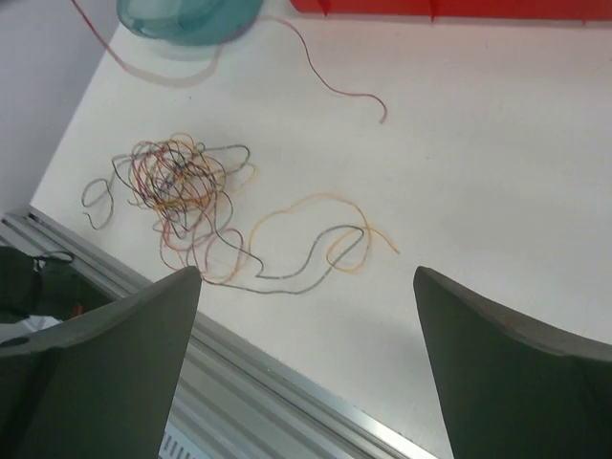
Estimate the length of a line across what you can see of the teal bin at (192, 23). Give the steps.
Real span ≈ 20.6 cm
Edge pixels: (121, 22), (251, 22)
Span in the image = 251 − 121 = 130 px
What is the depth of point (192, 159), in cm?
54.2
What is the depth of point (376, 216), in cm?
40.4
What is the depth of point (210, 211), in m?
0.502
